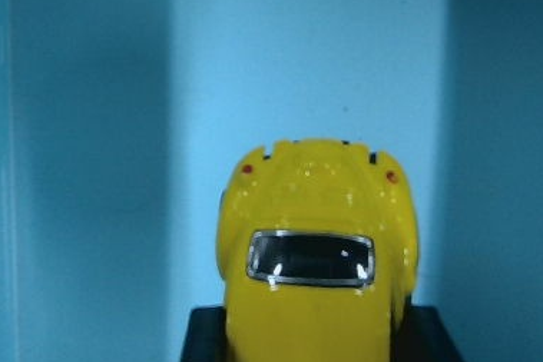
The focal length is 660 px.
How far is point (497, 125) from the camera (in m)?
0.251
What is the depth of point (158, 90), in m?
0.248
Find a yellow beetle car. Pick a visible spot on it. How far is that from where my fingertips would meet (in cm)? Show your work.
Where the fingertips would meet: at (314, 350), depth ≈ 16.0 cm
Yellow beetle car: at (315, 241), depth ≈ 14.3 cm
Forward = object depth − fingertip depth = 14.3 − 16.0 = -1.7 cm
Right of the fingertips ≈ -0.1 cm
Down from the fingertips ≈ -3.0 cm
Distance = √(forward² + right² + down²) = √((-1.7)² + (-0.1)² + (-3.0)²) = 3.4 cm
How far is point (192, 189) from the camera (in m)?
0.255
